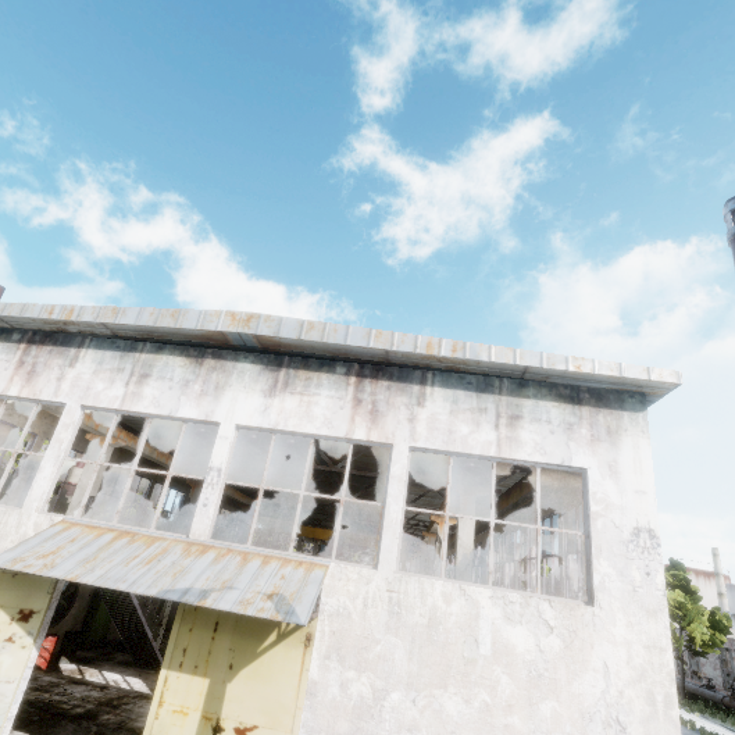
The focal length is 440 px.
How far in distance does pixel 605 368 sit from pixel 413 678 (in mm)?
7281

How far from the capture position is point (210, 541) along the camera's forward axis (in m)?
9.37

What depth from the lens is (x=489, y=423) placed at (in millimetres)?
9981

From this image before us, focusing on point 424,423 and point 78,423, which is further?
point 78,423

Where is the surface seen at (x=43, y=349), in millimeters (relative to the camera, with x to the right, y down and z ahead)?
(-8644, -446, 11585)

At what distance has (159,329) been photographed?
36.4 feet

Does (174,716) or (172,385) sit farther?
(172,385)

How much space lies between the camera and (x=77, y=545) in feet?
28.2

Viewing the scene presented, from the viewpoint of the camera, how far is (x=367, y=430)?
10.1 meters

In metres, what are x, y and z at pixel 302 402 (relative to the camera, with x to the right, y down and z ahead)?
(-1.56, 0.86, 10.48)

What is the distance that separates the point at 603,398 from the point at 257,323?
8.16 metres

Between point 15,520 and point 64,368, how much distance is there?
3780mm

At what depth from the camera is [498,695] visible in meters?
7.81

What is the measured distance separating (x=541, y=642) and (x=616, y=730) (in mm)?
1648

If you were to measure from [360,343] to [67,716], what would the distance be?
13130 millimetres

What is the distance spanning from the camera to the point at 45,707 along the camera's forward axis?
12.0 meters

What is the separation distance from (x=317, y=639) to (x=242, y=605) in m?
1.94

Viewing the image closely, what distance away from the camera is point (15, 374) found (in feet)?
37.1

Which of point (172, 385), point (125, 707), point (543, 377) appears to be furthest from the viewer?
point (125, 707)

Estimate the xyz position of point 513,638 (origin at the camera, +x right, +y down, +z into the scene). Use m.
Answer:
(2.70, 5.05, 8.17)

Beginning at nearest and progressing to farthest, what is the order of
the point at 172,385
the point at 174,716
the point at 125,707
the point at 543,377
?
1. the point at 174,716
2. the point at 543,377
3. the point at 172,385
4. the point at 125,707

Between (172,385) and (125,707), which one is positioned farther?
(125,707)

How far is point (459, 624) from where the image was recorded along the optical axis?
8.31 meters
